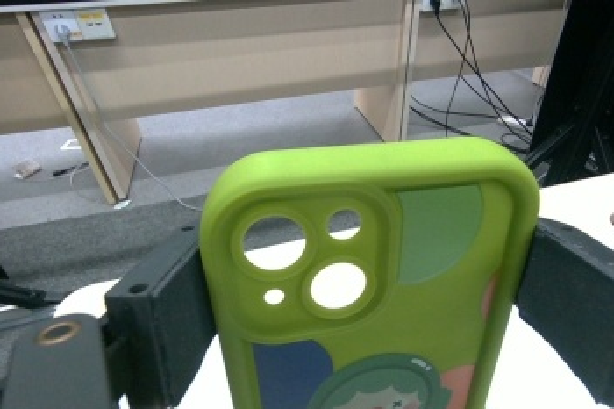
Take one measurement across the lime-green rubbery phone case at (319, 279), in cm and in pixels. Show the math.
Actual size: about 7.3 cm
Edges: (207, 279), (518, 279)
Apparent size = 518 - 207 = 311 px
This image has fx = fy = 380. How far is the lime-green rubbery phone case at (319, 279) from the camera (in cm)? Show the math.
Distance = focal length * actual size / apparent size = 380 * 7.3 / 311 = 8.9 cm
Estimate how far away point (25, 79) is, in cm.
121.4
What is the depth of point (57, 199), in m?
1.57
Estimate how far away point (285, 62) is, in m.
1.40
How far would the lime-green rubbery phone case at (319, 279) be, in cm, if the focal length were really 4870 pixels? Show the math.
Distance = focal length * actual size / apparent size = 4870 * 7.3 / 311 = 114.3 cm
